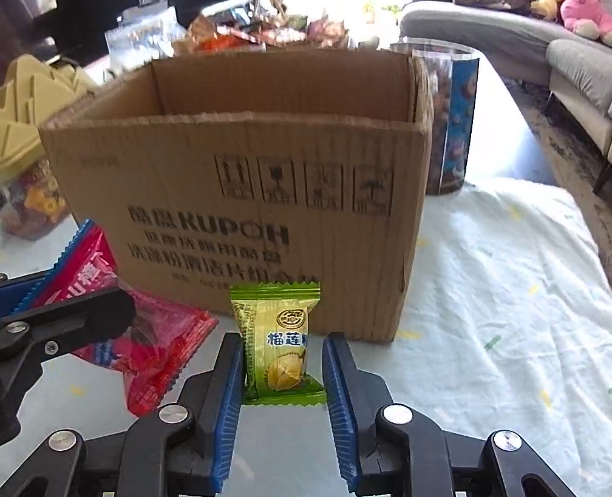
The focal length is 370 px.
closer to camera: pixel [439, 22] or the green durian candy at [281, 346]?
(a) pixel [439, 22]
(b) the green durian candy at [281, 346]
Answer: (b)
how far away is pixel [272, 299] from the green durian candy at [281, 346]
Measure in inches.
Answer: 0.6 in
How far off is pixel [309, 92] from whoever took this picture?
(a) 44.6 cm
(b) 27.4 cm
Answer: (b)
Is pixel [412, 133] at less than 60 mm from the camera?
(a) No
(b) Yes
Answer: (a)
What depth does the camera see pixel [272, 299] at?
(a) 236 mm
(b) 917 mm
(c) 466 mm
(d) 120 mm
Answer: (d)
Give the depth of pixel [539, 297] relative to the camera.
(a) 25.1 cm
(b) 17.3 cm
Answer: (a)
